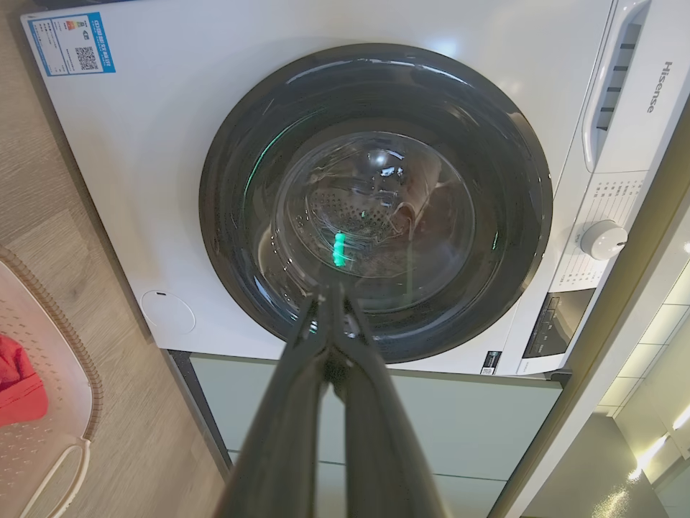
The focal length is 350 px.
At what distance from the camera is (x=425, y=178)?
482 millimetres

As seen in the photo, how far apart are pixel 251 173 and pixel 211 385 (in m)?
0.583

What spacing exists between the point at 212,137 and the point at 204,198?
8.4 cm

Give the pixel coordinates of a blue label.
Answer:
(72, 42)

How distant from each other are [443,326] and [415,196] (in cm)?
22.8

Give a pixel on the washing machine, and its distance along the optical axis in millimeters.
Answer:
(169,144), 482 millimeters

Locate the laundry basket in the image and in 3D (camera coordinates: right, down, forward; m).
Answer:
(70, 360), at (-0.329, 0.121, 0.409)

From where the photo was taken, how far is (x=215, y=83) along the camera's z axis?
1.401 ft

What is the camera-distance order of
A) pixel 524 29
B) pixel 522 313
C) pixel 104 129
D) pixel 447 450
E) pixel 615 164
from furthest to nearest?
pixel 447 450 → pixel 522 313 → pixel 104 129 → pixel 615 164 → pixel 524 29

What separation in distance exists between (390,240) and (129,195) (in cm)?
41.7

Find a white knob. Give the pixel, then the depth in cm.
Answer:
(601,240), 46.7 cm

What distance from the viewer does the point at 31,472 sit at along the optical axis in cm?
37.7

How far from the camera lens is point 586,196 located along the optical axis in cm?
45.0

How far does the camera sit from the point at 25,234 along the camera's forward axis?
0.475 m

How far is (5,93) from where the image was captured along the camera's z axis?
1.419 feet

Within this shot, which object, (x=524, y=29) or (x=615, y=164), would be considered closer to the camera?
(x=524, y=29)

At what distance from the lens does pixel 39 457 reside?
1.281ft

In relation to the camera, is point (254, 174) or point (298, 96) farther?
point (254, 174)

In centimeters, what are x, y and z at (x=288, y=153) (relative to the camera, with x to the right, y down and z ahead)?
(-7.6, -14.1, 46.6)

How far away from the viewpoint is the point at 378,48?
365mm

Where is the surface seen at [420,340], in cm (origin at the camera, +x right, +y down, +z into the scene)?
(12.7, 13.9, 60.4)
